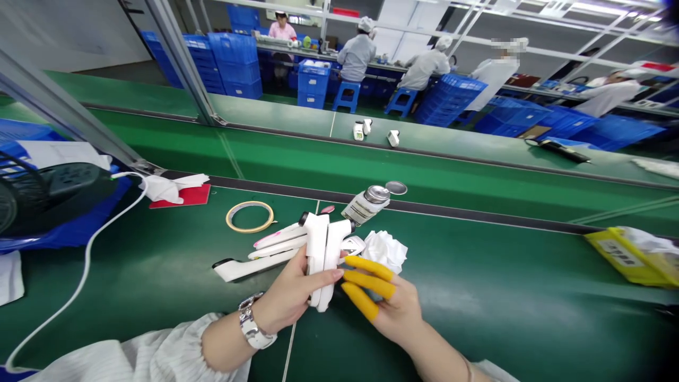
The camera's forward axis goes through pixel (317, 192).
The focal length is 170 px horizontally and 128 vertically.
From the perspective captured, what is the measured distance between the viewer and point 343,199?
38.4cm

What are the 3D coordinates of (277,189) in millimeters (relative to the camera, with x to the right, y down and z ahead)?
(-97, -10, 398)

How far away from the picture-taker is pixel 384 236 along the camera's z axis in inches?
13.42

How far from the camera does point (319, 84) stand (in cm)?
220.5

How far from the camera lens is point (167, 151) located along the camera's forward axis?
2.079 ft

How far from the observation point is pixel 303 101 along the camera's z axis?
2.48 metres

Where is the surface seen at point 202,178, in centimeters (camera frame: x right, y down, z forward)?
(-27.6, -4.5, 39.4)

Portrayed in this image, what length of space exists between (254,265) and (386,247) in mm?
229

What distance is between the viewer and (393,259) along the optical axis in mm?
308

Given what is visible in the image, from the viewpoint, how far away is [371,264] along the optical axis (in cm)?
20.7

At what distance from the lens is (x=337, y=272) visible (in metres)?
0.20

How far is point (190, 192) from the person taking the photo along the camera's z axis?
365 mm

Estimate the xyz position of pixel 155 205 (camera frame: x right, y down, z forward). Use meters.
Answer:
(-0.332, 0.034, 0.338)

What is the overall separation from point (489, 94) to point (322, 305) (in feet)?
12.76
